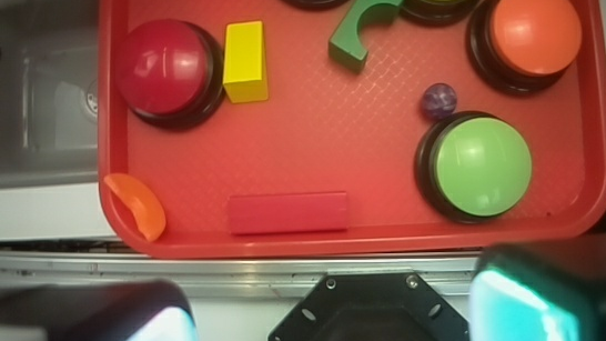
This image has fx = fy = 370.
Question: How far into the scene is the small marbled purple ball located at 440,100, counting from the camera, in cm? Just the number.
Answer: 27.1

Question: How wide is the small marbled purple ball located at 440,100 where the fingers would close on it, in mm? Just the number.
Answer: 26

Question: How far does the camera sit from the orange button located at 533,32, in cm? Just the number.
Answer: 26.2

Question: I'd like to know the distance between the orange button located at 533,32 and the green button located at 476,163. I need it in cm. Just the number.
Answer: 10.7

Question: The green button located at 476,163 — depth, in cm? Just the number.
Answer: 25.8

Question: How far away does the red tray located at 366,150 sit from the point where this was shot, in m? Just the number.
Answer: 0.294

